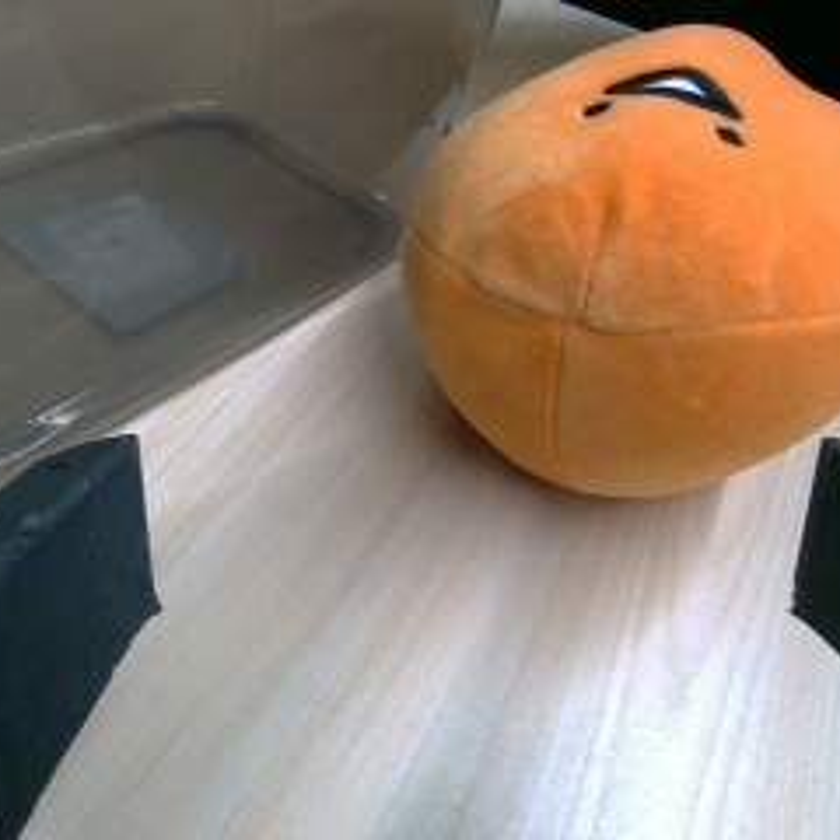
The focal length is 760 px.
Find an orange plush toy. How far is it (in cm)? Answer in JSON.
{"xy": [670, 264], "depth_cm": 13.9}
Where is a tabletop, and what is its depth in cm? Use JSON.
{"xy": [365, 645], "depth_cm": 17.4}
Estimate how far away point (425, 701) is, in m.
0.168
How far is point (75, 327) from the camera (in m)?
0.170
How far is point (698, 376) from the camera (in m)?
0.146
